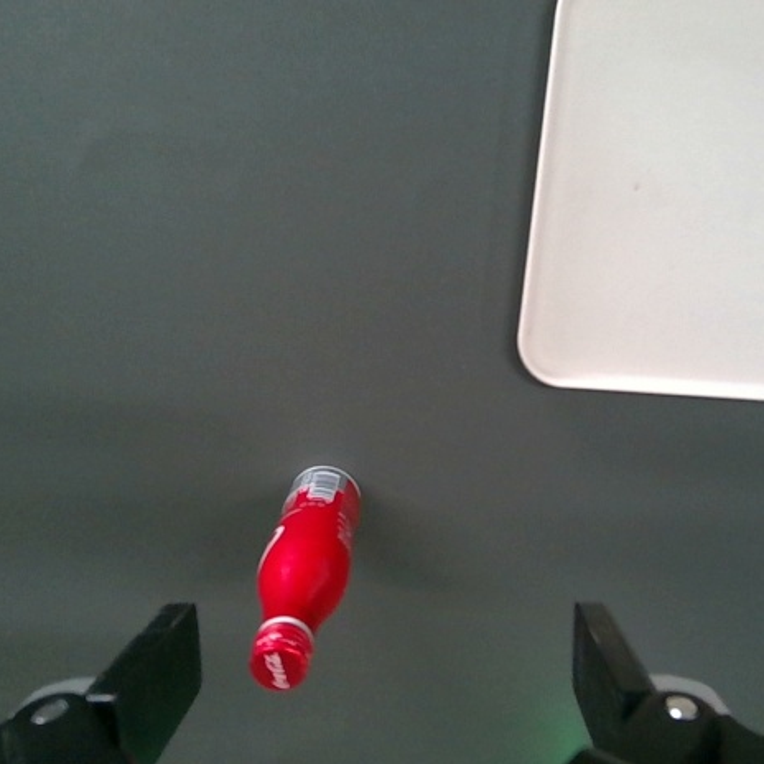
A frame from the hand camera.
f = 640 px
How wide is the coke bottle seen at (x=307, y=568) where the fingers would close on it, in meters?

My estimate is 0.051 meters.

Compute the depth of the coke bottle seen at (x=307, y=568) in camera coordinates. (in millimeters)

357 millimeters.

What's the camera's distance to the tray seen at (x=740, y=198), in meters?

I'd estimate 0.415 meters.

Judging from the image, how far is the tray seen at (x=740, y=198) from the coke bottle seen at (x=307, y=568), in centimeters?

Roughly 36.1 centimeters.

